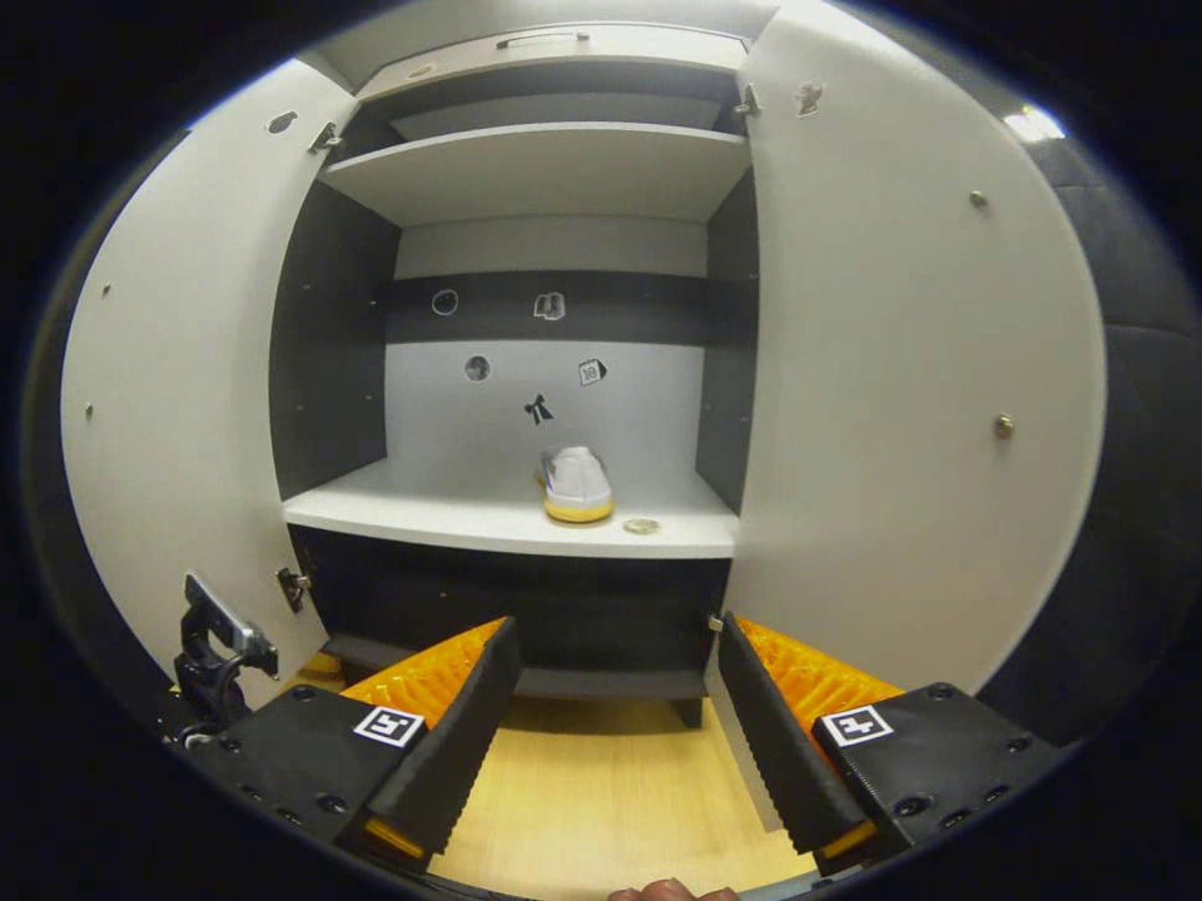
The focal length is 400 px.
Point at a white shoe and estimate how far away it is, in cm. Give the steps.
Pixel: (571, 473)
Edge pixels: (546, 492), (605, 476)
Size in pixels = √((605 - 546)² + (492 - 476)²) = 61 px
True size ≈ 5.6 cm
Depth = focal length · true size / size in pixels = 400 · 5.6 / 61 = 36.7 cm
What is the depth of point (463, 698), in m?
0.082
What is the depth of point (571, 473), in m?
0.351
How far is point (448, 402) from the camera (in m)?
0.563
